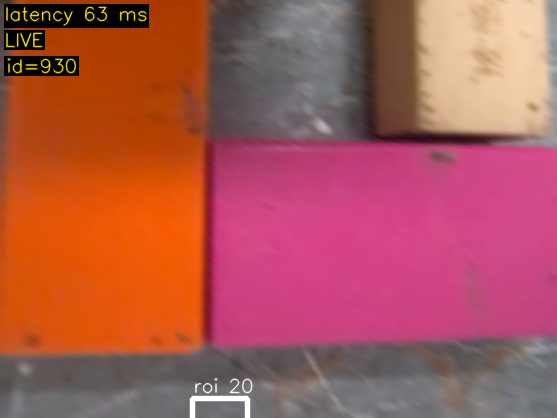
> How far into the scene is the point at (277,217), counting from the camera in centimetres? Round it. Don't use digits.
Eight centimetres.
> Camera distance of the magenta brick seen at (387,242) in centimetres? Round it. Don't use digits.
Nine centimetres.
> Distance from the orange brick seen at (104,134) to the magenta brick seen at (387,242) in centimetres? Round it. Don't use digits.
Five centimetres.
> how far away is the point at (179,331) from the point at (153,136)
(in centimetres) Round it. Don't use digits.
Three centimetres.
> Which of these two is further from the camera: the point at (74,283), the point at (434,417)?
The point at (434,417).
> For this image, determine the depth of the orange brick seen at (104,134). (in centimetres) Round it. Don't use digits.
Eight centimetres.
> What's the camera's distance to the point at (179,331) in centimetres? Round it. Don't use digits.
Eight centimetres.
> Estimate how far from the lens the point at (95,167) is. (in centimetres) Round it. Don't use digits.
Eight centimetres.
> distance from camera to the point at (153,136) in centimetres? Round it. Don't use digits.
Eight centimetres.
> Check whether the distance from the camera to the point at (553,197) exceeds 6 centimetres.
Yes.
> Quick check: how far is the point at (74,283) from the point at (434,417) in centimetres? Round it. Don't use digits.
Seven centimetres.
